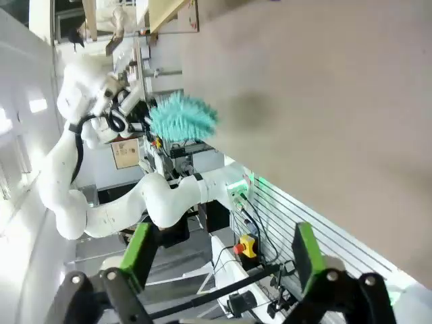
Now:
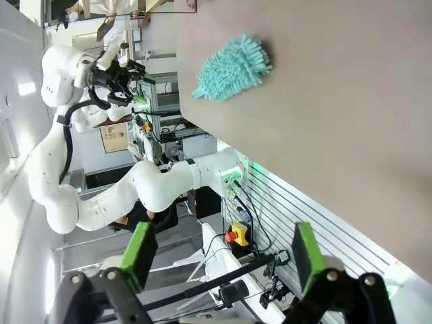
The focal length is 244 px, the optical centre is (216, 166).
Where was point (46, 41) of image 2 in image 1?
[57, 59]
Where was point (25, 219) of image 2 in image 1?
[38, 232]
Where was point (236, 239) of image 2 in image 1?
[244, 251]
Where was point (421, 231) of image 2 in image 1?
[414, 235]
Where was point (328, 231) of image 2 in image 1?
[331, 240]
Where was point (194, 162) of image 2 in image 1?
[201, 176]
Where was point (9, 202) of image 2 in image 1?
[22, 217]
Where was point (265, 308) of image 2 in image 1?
[272, 317]
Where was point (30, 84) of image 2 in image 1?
[41, 101]
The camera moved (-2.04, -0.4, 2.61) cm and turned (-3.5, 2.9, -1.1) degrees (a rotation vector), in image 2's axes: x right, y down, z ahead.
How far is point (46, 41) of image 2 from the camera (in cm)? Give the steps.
Same point in image 1: (57, 59)
Lens distortion: too large to triangulate
Estimated depth ≈ 358.0 cm
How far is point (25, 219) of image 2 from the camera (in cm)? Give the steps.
Same point in image 1: (38, 232)
Lens distortion: too large to triangulate
Estimated depth ≈ 243.0 cm
